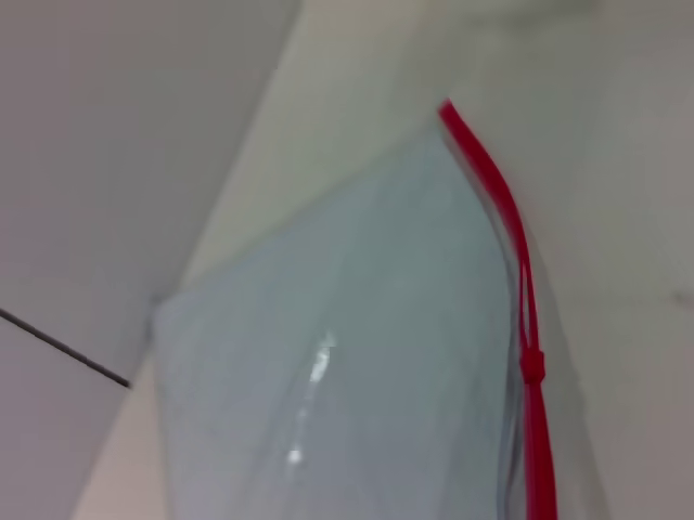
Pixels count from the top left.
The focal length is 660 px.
> Report the depth value at the bag near (347, 359). (Unit: mm)
323 millimeters
> Looking at this photo, what's the depth of the spot at (178, 212) (mm)?
422 millimeters
> Please determine how far apart the small red slider near (530, 369) and the zipper near (510, 229) are. (Unit: mm)
74 millimeters
> At what distance from the camera does the spot at (605, 436) appear (mm)?
244 millimeters
